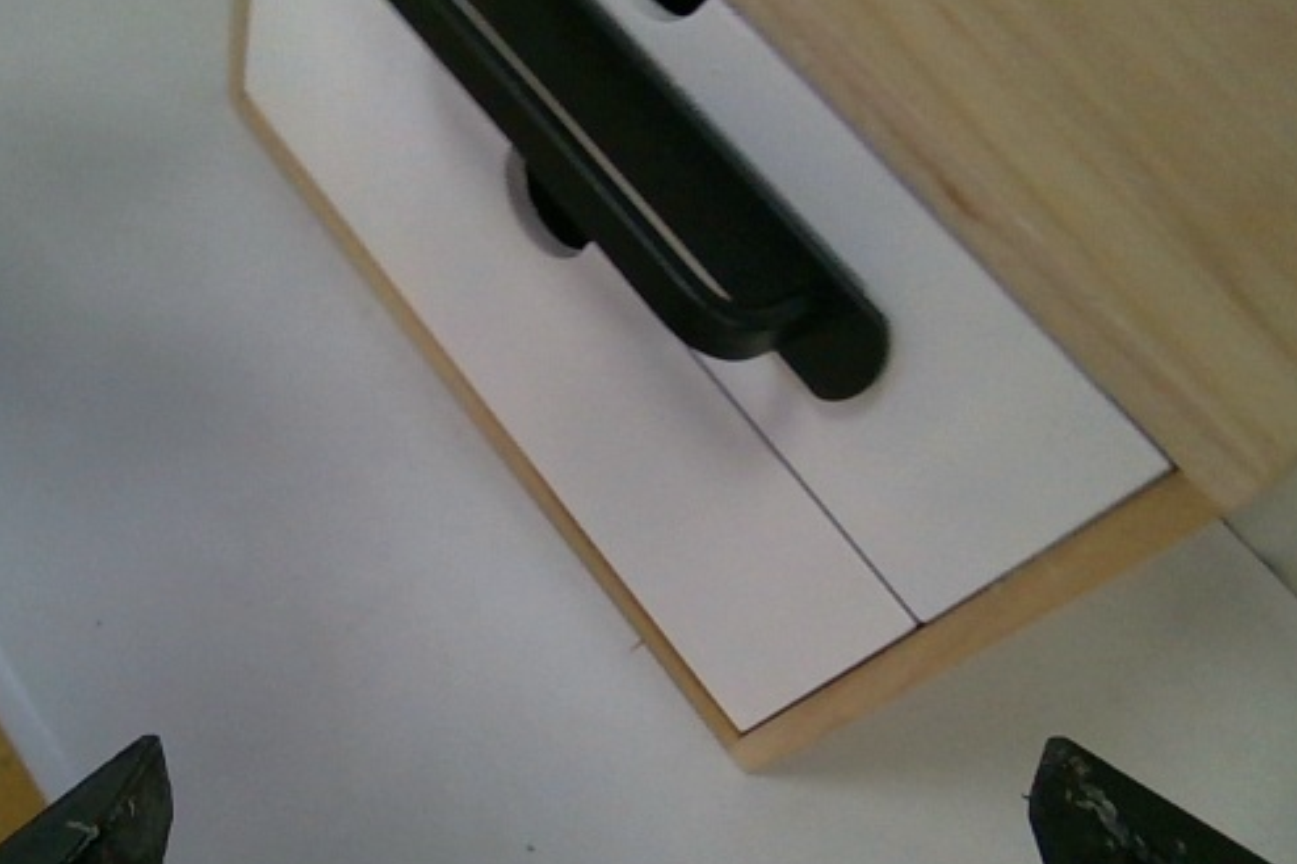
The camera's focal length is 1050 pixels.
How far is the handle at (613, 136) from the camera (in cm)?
25.8
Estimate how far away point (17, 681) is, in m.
0.317
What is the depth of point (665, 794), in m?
0.355
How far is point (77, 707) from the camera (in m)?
0.317
